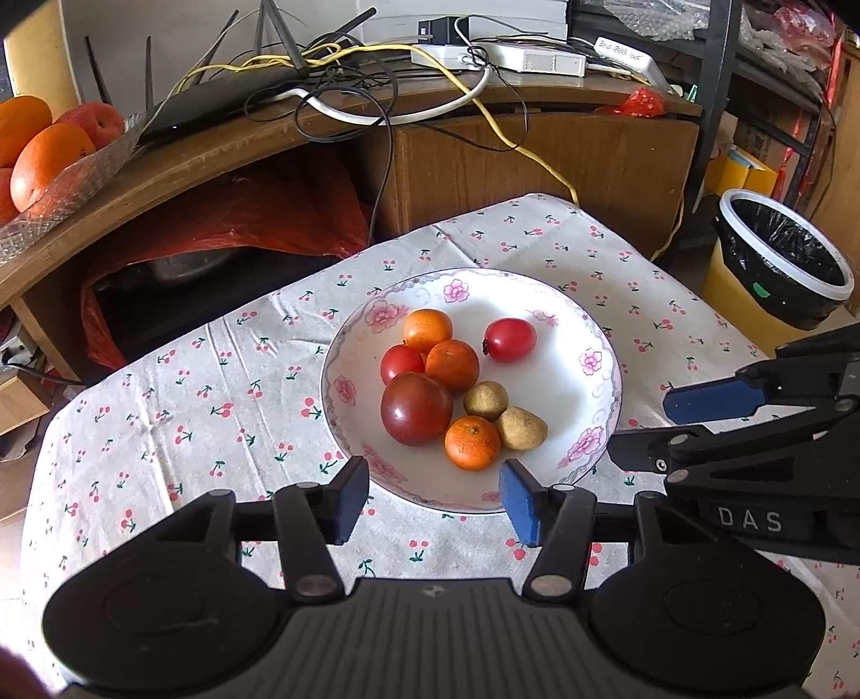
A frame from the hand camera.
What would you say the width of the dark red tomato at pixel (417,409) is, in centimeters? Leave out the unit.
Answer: 4.0
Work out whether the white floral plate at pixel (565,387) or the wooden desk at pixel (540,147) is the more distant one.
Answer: wooden desk
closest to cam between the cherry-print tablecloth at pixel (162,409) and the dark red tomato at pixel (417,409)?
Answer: dark red tomato
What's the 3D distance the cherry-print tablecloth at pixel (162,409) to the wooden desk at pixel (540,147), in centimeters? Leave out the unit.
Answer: 42.9
